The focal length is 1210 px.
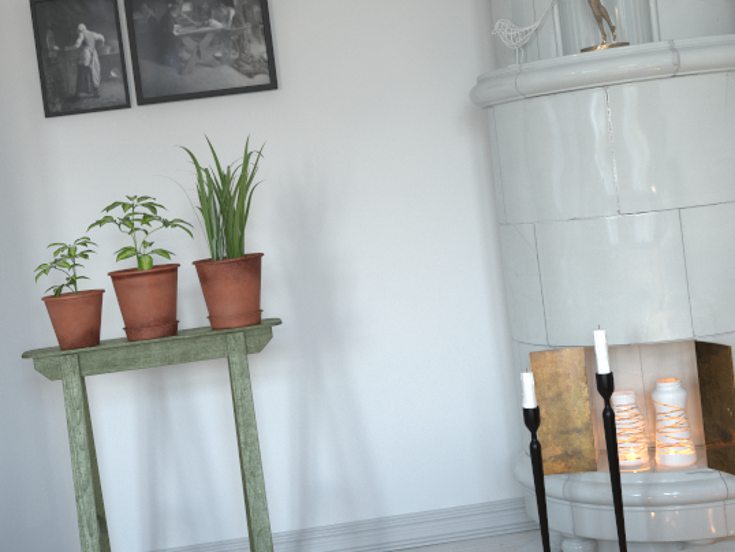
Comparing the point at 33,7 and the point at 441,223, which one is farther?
the point at 441,223

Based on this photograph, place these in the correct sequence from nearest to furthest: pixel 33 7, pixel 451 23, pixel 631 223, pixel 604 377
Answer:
pixel 604 377, pixel 631 223, pixel 33 7, pixel 451 23

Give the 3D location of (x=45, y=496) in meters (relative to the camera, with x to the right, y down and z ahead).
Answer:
(-0.95, 0.65, 3.52)

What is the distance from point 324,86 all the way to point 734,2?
3.77ft

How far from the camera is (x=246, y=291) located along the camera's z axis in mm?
3058

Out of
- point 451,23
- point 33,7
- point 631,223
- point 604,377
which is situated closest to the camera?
point 604,377

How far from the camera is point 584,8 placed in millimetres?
3101

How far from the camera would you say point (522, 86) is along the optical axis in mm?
3025

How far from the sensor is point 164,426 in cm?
357

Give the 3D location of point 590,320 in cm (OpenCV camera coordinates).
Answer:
(55, 11, 304)

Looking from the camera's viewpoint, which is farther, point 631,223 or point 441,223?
point 441,223

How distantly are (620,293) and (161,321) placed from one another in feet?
3.72

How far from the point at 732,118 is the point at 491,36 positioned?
0.90 m

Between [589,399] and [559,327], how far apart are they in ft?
0.63

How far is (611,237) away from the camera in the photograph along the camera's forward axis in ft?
9.80

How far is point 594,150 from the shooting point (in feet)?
9.77

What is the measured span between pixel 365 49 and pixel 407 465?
125 cm

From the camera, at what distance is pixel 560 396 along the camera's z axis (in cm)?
308

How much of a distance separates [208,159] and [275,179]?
0.21 meters

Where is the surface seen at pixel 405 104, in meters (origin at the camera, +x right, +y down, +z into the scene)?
(0.11, -0.51, 3.63)

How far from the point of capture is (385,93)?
3.62 m

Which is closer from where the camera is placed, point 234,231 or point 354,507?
point 234,231

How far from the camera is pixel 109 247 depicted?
3511 millimetres
